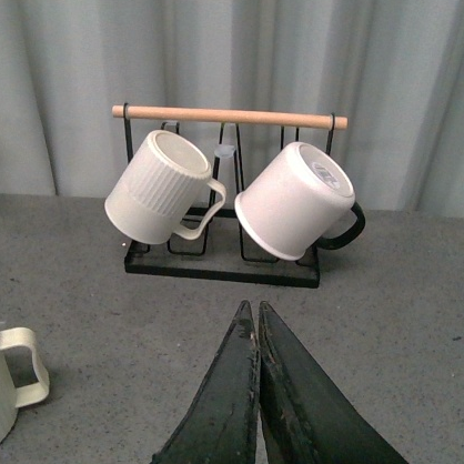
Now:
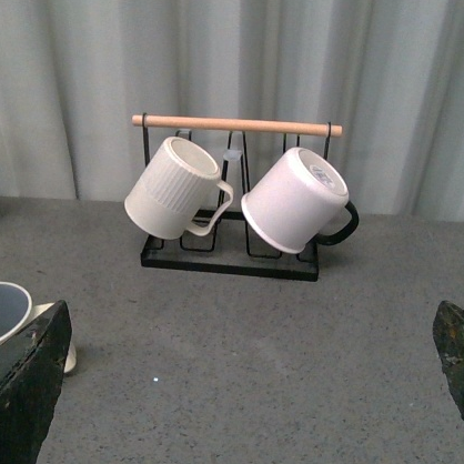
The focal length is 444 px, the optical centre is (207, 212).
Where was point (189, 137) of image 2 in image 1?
[176, 129]
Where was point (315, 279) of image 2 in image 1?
[316, 285]
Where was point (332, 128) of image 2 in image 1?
[336, 120]
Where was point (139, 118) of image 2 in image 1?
[120, 108]
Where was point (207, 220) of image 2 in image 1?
[197, 219]
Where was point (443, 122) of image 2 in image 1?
[453, 111]
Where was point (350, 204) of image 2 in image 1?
[356, 206]
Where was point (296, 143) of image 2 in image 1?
[295, 135]
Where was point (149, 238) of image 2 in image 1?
[133, 241]
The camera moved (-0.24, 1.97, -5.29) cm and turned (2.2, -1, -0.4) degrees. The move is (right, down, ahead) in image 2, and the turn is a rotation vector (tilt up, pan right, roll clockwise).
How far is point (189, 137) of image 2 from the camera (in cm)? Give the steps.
Match in image 1: (176, 129)
Lens distortion: small
Corrected for the turn = (176, 129) rotated by (-2.2, 1, 0.4) degrees = (184, 146)
Shift in y = 146 - 137 = 9 px, too small to triangulate
Depth by eye ≈ 56.2 cm
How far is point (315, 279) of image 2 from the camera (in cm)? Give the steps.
Match in image 1: (316, 285)
Lens distortion: small
Corrected for the turn = (316, 285) rotated by (-2.2, 1, 0.4) degrees = (324, 304)
Shift in y = 304 - 279 = 25 px
Pixels from centre = 304 - 212 = 92 px
Depth = (focal length * move down - pixels from centre * move ahead) / shift = (444 * 1.97 - 92 * (-5.29)) / 25 = (874.68 - (-486.68)) / 25 = 1361.36 / 25 = 54.5 cm
